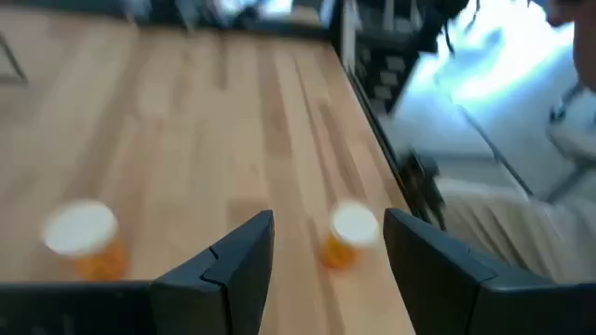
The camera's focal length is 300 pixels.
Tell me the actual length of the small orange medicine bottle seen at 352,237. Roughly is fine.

Approximately 7 centimetres.

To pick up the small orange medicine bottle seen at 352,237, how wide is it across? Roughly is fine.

Approximately 4 centimetres.

